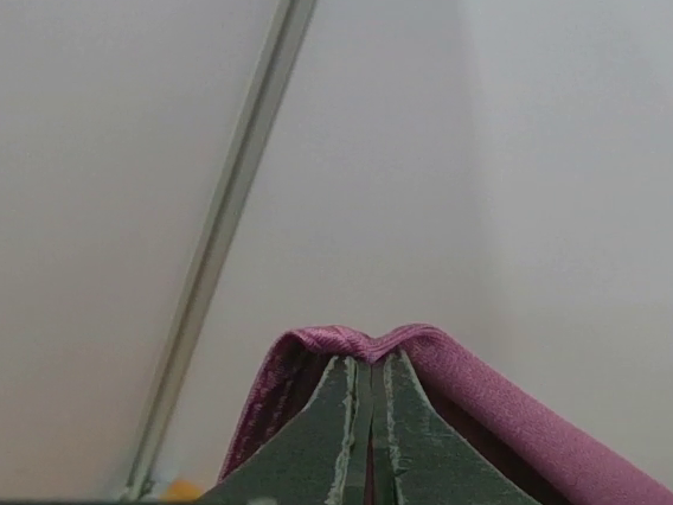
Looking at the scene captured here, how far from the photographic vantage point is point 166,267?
2.776 feet

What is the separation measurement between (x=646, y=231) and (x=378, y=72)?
311 millimetres

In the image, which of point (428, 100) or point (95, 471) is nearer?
point (428, 100)

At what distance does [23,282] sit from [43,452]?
224 mm

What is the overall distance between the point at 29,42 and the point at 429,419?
1.631ft

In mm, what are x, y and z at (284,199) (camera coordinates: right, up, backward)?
(-55, 57, -850)

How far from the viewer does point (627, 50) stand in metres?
0.706

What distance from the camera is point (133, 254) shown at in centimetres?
76.7

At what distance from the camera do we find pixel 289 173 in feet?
2.754

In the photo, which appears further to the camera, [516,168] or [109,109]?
[516,168]

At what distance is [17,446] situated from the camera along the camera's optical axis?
712 millimetres

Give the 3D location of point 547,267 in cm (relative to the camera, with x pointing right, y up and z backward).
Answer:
(22.1, -1.6, -78.9)

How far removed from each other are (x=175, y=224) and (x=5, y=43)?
0.336m

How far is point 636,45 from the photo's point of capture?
702mm

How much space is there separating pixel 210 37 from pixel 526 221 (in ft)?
1.175

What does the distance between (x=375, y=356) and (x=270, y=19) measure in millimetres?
716

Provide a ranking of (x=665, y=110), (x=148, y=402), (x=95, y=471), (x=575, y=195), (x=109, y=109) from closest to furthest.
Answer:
1. (x=109, y=109)
2. (x=665, y=110)
3. (x=575, y=195)
4. (x=95, y=471)
5. (x=148, y=402)

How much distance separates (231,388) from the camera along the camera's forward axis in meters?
0.948

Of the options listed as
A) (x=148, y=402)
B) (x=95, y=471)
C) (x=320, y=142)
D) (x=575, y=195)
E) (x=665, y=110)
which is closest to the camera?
(x=665, y=110)

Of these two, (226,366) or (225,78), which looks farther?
(226,366)

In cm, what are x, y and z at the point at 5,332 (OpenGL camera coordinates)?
(-26.4, -6.4, -62.6)

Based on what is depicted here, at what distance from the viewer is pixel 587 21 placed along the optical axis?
70.8cm

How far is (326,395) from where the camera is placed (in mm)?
115
